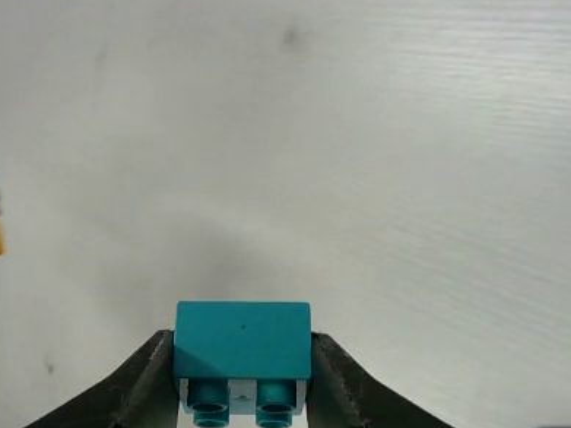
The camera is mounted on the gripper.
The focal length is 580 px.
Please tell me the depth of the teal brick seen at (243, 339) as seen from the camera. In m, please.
About 0.130 m.

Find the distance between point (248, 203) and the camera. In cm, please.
Estimated at 34.9 cm.

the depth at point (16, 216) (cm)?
That's 54.3 cm.

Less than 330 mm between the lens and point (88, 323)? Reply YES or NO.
NO

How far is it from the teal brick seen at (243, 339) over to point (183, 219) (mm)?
Close to 266 mm.

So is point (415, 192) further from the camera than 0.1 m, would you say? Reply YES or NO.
YES

